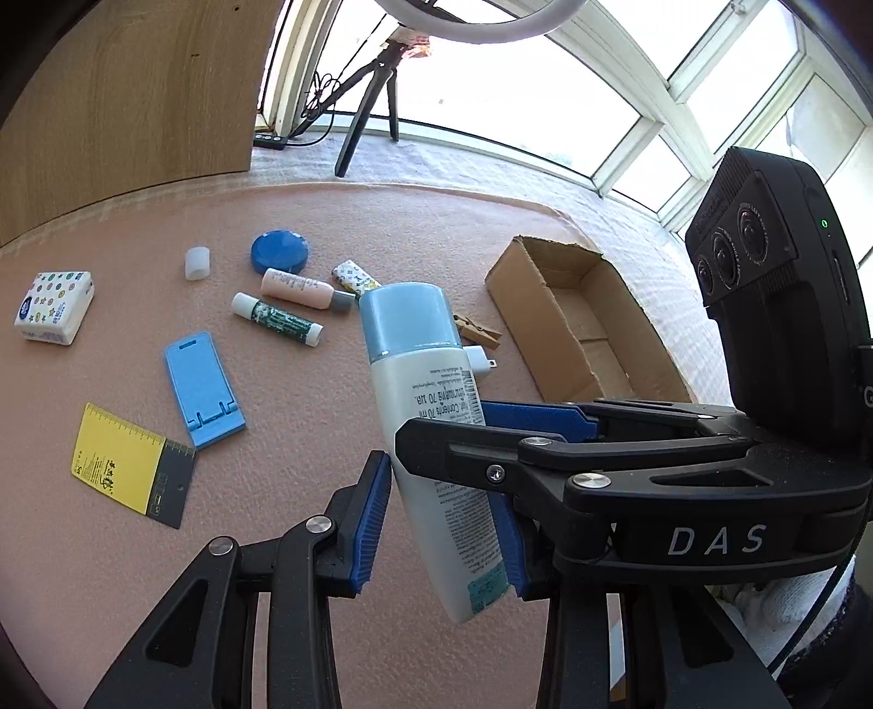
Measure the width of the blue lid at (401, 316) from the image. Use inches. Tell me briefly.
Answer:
1.4 inches, roughly.
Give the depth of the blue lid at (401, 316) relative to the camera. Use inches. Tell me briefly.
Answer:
Somewhere near 4.9 inches.
